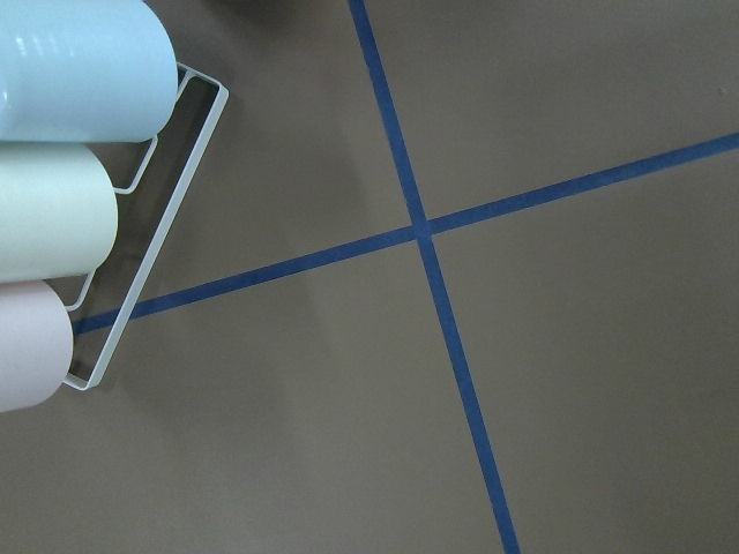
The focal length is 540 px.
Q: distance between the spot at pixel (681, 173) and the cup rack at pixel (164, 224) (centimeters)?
~33.9 centimeters
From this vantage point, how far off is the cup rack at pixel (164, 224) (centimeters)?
~36.2 centimeters
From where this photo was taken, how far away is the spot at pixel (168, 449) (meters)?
~0.368 meters
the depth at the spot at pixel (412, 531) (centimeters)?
~35.7 centimeters
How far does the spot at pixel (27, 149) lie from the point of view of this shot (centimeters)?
~24.5 centimeters
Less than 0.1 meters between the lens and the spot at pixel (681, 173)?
no
